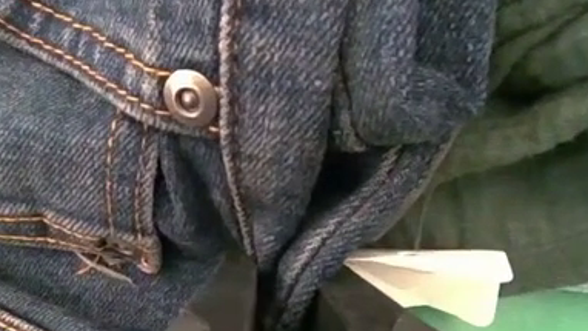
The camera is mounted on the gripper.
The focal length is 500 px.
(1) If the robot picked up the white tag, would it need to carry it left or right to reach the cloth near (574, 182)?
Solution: Right.
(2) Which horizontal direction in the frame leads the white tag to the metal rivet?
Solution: Left.
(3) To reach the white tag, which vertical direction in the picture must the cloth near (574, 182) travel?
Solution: Down.
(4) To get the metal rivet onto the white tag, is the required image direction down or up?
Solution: Down.
